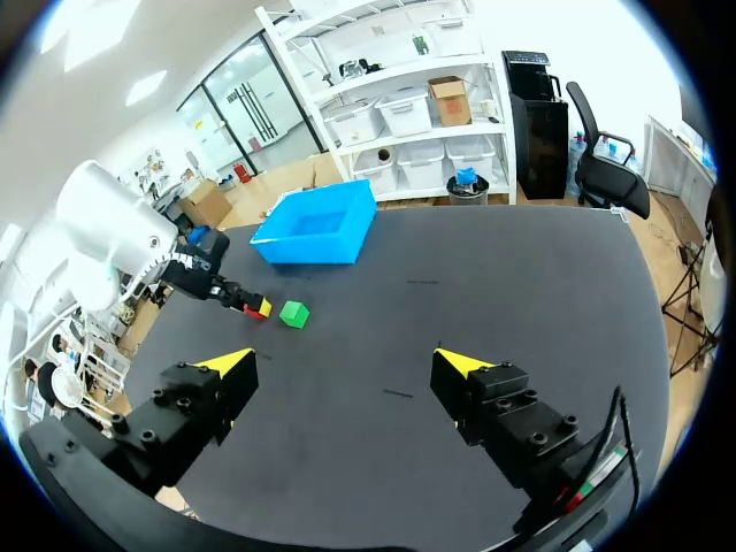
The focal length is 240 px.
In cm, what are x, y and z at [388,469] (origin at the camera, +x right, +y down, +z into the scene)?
(3.5, 20.9, 18.7)

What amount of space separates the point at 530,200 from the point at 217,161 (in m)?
4.977

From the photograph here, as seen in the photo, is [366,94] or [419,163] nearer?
[419,163]

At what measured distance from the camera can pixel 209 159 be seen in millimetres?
3899

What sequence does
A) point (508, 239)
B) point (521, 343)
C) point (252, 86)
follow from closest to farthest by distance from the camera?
point (521, 343)
point (508, 239)
point (252, 86)

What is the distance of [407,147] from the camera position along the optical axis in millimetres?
1472

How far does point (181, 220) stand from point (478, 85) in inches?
168.85

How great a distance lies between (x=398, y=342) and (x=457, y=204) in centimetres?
119.0

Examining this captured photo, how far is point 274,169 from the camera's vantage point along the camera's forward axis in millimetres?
3619

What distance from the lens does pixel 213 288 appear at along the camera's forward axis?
31.5 cm

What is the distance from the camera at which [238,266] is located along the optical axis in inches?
22.52

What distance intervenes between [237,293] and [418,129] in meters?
1.265

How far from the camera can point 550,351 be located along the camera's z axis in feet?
0.643

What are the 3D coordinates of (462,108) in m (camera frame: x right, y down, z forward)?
(0.582, -0.861, 1.004)

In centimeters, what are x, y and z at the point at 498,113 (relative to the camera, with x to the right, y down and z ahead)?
(86.3, -93.4, 104.6)

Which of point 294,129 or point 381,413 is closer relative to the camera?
point 381,413

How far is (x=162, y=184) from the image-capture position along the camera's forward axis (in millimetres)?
3271

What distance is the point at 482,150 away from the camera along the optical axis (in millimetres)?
1246

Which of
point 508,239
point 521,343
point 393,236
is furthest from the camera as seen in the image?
point 393,236

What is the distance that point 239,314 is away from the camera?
0.443 meters

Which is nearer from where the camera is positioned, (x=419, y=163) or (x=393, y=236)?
(x=393, y=236)

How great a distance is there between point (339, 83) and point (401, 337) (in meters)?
1.546

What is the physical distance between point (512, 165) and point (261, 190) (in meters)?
3.024
